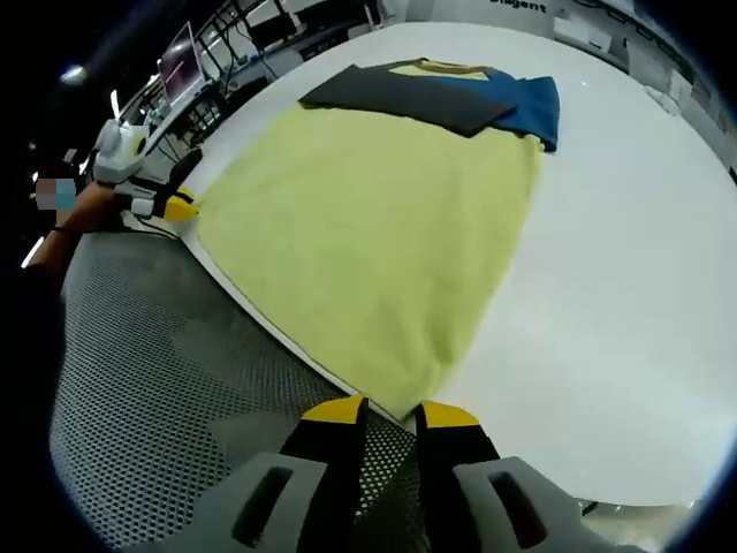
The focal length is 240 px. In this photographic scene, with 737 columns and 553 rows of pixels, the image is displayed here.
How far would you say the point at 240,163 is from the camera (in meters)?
0.264

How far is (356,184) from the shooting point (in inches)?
7.27

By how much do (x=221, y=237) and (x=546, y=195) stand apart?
0.301 m

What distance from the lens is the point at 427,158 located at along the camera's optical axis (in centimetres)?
17.8

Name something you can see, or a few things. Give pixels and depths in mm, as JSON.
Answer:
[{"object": "garment", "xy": [369, 219], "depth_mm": 168}]

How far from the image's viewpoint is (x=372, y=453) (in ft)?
0.369

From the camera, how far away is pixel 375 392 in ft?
0.411

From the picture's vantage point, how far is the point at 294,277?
16.7 cm

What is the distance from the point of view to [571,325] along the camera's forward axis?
11.0cm

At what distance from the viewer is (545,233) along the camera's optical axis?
13.3 cm

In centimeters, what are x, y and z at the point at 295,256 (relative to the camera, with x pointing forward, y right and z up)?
(17.3, -6.5, 2.4)

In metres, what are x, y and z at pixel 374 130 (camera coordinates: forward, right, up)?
(0.209, -0.008, 0.160)

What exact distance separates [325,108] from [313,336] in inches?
11.70

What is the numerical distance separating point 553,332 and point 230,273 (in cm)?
24.9

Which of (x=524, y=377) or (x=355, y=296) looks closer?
(x=524, y=377)

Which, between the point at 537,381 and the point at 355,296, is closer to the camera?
the point at 537,381

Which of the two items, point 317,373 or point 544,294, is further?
point 317,373

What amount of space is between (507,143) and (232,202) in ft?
0.962
